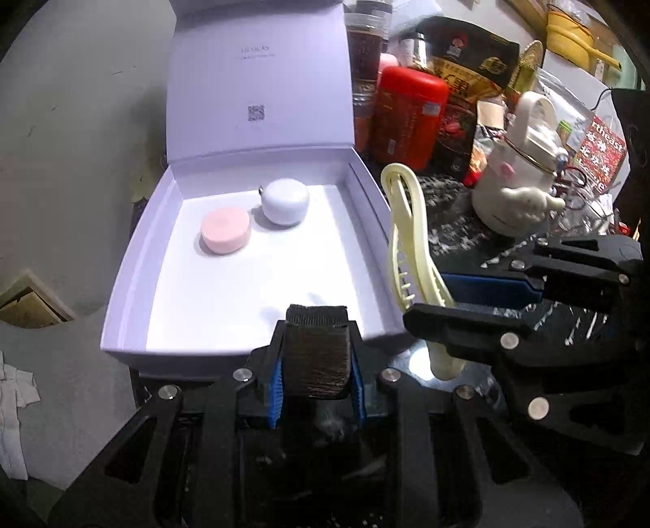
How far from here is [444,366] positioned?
10.3 cm

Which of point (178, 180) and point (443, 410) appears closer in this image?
point (443, 410)

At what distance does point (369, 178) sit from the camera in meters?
0.23

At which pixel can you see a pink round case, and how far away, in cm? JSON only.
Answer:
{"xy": [225, 231], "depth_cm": 22.4}

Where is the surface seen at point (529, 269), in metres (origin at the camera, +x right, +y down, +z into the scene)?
(0.099, 0.004, 0.085)

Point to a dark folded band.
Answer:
[316, 351]

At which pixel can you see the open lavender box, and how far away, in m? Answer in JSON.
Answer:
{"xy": [122, 312], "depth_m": 0.143}

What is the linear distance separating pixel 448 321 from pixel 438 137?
0.36 metres

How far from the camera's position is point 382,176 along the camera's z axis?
12.3 centimetres

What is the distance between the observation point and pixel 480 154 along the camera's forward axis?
0.34 metres

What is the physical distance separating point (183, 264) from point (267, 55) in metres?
0.25

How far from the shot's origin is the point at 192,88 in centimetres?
21.4

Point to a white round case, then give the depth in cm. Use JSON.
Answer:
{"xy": [284, 201], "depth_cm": 23.6}

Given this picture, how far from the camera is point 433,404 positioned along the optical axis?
0.06 m

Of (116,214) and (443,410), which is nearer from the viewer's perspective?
(443,410)

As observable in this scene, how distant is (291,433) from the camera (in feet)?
0.47

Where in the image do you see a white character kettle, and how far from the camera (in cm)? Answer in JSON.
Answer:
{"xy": [516, 194], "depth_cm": 20.2}

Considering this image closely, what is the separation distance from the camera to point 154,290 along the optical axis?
0.20 meters

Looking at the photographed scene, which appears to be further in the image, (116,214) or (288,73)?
(116,214)

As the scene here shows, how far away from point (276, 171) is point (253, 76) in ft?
0.40

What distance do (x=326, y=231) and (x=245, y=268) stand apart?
0.298ft

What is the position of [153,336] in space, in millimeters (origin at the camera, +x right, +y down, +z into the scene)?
(-141, 66, 175)

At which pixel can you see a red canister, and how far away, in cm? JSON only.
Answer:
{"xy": [406, 117], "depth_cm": 27.7}
